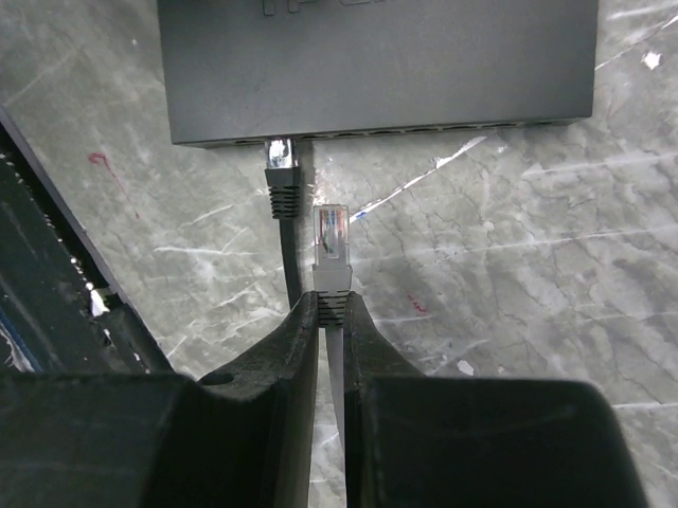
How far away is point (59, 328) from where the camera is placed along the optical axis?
0.749 ft

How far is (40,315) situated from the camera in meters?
0.229

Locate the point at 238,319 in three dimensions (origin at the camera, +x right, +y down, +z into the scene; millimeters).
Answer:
(-54, 33, 207)

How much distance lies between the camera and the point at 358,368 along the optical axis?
0.080 m

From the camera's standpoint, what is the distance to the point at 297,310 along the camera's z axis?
0.122 meters

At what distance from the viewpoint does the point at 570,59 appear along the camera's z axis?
0.138 m

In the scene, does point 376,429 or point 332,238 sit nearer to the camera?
point 376,429

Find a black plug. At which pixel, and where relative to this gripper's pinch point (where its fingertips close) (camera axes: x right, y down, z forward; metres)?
(279, 169), offset (-0.023, -0.053, 0.025)

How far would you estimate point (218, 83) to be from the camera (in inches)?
6.42

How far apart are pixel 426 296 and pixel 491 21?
0.110 metres

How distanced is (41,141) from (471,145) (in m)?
0.213

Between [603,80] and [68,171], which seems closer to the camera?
[603,80]

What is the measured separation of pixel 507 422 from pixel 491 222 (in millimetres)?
154

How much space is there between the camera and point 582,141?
0.536 ft

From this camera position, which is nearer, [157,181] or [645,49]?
[645,49]

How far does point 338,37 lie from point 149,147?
108 mm

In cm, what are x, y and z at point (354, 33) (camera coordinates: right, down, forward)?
(0.3, -7.9, 15.0)

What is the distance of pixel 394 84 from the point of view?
5.91 inches
